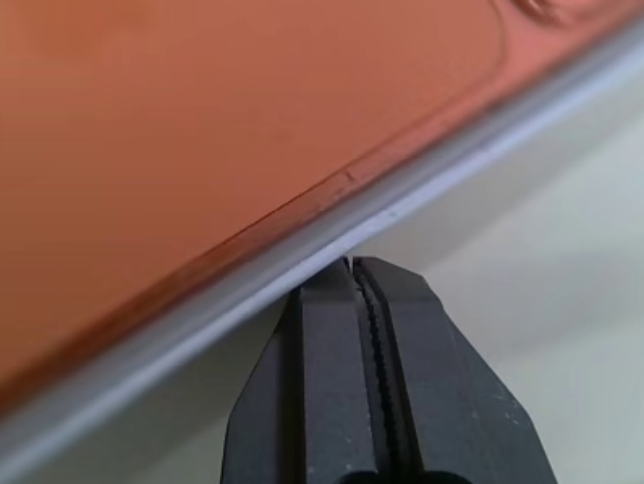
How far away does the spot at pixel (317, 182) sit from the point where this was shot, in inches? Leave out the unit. 3.2
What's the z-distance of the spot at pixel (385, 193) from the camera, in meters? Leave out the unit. 0.084
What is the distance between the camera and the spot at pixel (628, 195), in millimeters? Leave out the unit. 118
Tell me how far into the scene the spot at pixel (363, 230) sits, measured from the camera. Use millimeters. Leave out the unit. 84
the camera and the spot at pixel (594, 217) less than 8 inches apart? yes
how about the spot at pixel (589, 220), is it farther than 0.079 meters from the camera yes
